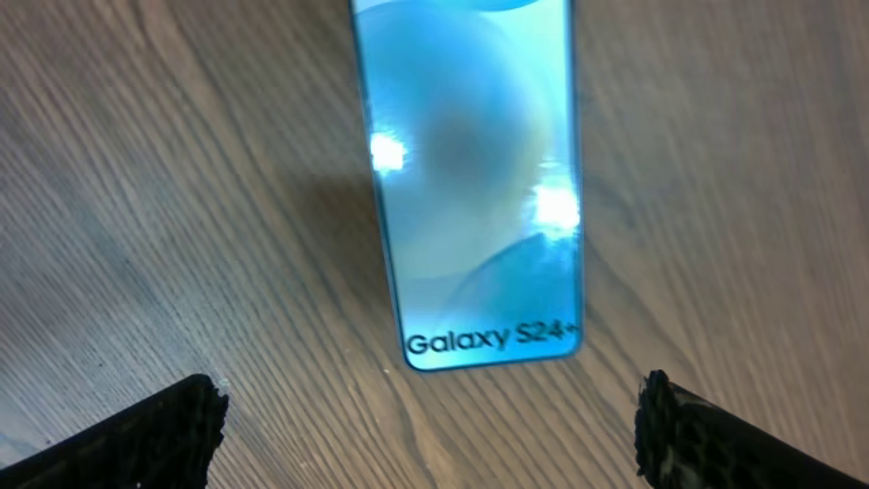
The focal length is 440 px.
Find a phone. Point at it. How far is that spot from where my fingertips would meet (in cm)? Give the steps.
Where the fingertips would meet: at (431, 401), depth ≈ 9.5 cm
Phone: at (466, 60), depth ≈ 15.3 cm
Ahead = object depth − fingertip depth = 15.3 − 9.5 = 5.8 cm
Right of the fingertips ≈ 1.2 cm
Down from the fingertips ≈ -9.8 cm
Total distance = √(ahead² + right² + down²) = √(5.8² + 1.2² + (-9.8)²) = 11.5 cm
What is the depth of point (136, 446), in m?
0.071
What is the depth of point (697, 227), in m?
0.180
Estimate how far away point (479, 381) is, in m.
0.198
